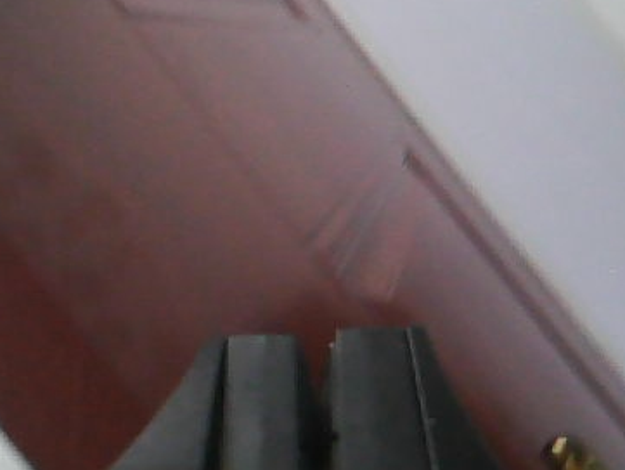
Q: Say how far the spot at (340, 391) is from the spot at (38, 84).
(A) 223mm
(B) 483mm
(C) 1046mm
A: (A) 223mm
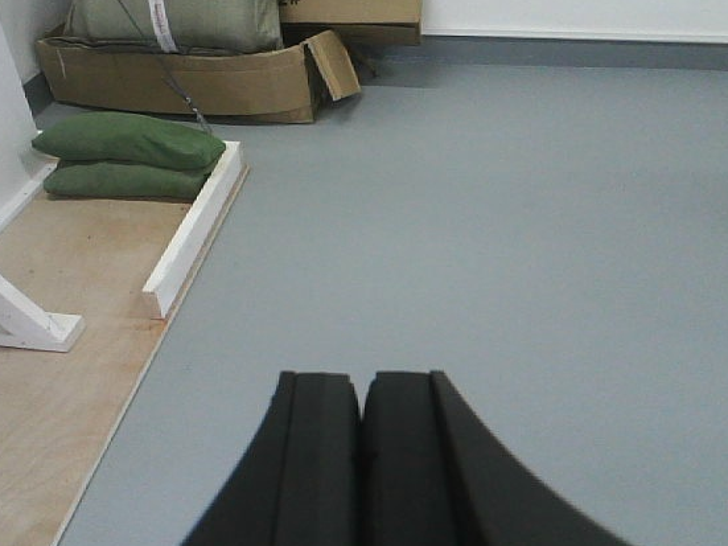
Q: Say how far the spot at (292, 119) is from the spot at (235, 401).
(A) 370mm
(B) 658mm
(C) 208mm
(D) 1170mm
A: (D) 1170mm
